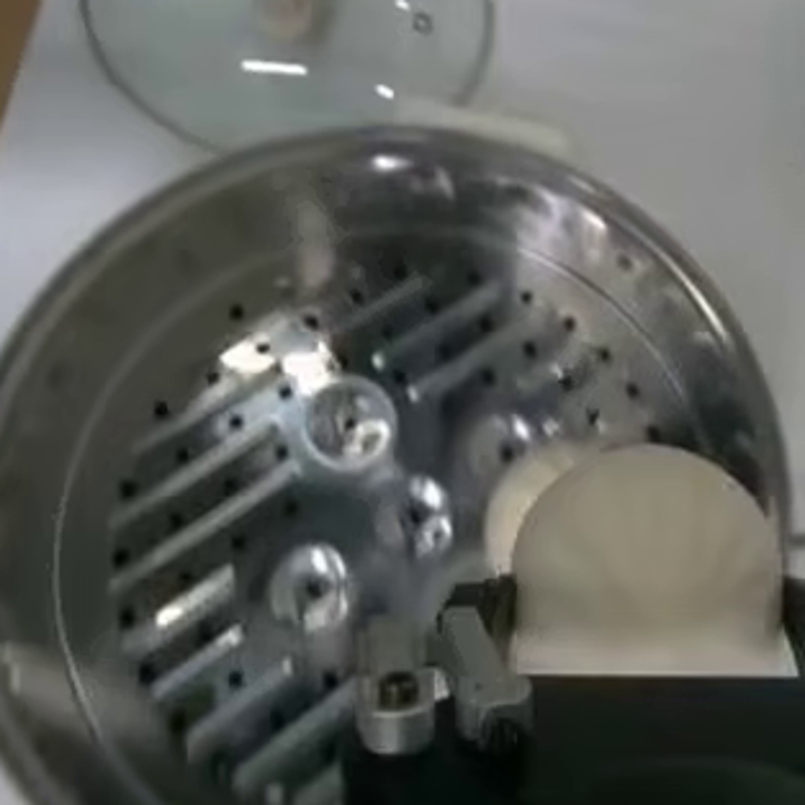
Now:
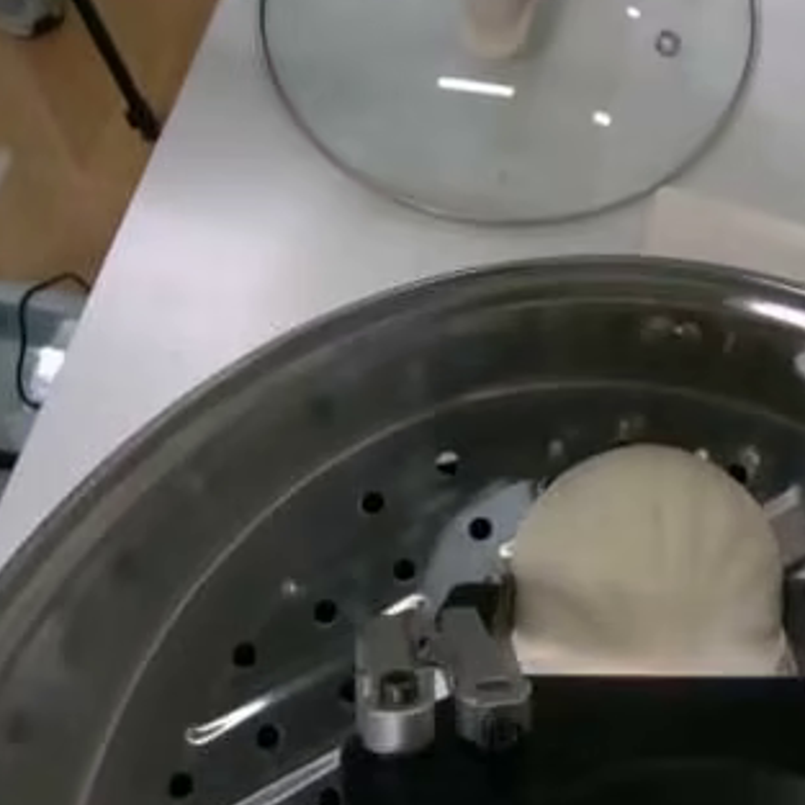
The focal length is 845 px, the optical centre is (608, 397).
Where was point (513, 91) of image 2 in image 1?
[304, 69]
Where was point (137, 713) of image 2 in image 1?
[97, 451]
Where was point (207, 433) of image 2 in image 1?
[140, 242]
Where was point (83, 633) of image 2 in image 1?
[68, 378]
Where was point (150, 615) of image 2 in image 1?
[101, 384]
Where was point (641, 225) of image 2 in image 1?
hidden
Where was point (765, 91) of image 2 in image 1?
[501, 58]
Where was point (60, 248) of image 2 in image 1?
out of view
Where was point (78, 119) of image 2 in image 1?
out of view
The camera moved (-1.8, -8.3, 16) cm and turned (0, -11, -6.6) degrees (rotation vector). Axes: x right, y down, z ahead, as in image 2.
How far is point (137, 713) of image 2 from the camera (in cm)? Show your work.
Match in image 1: (97, 451)
Lens distortion: small
Without the rotation = (97, 451) rotated by (0, 11, 6.6) degrees = (295, 401)
Disparity in y = 401 - 713 = -312 px
Pixels from centre = 401 - 397 = 4 px
Depth = (focal length * move down - pixels from centre * move ahead) / disparity = (845 * (-8.3) - 4 * 16) / (-312) = (-7013.5 - 64) / (-312) = -7077.5 / (-312) = 22.7 cm
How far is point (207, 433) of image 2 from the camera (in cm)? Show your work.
Match in image 1: (140, 242)
Lens distortion: small
Without the rotation = (140, 242) rotated by (0, 11, 6.6) degrees = (352, 214)
Disparity in y = 214 - 433 = -219 px
Pixels from centre = 214 - 397 = -183 px
Depth = (focal length * move down - pixels from centre * move ahead) / disparity = (845 * (-8.3) - (-183) * 16) / (-219) = (-7013.5 - (-2928)) / (-219) = -4085.5 / (-219) = 18.7 cm
